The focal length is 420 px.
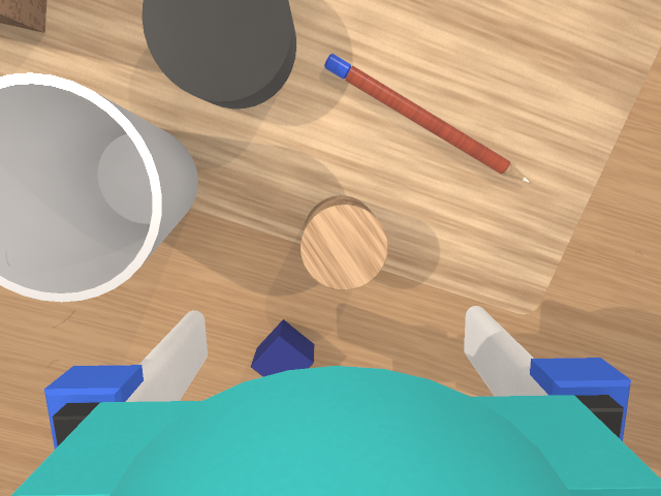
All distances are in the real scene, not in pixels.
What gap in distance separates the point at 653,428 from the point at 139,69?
13.39 inches

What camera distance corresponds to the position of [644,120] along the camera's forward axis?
0.678ft

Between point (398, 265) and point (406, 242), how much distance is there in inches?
0.50

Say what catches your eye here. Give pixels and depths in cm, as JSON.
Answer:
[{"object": "cap", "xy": [222, 48], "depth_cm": 16.6}, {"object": "cube", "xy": [283, 351], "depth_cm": 20.7}, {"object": "pen", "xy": [420, 116], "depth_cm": 19.7}, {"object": "cup", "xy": [82, 189], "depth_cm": 19.2}, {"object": "cylinder", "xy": [343, 243], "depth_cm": 17.8}]

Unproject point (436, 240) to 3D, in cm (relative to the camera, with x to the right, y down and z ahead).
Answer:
(5.5, -0.4, 21.8)

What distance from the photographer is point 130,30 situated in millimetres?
193

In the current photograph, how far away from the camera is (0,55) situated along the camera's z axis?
0.194 metres

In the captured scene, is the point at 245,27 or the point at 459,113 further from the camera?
the point at 459,113

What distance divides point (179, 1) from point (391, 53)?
0.094 meters

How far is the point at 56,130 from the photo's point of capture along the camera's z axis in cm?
16.4

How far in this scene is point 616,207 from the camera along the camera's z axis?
8.51 inches

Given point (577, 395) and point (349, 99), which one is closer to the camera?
point (577, 395)

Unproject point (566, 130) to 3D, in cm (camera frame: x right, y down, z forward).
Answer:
(11.6, -5.8, 20.7)

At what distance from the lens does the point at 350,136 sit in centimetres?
20.5

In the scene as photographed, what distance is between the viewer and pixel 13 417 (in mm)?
237

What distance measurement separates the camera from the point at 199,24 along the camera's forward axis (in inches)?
6.47

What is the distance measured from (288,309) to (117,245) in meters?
0.089

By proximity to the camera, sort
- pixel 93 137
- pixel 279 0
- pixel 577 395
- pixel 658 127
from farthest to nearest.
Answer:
pixel 658 127 → pixel 93 137 → pixel 279 0 → pixel 577 395
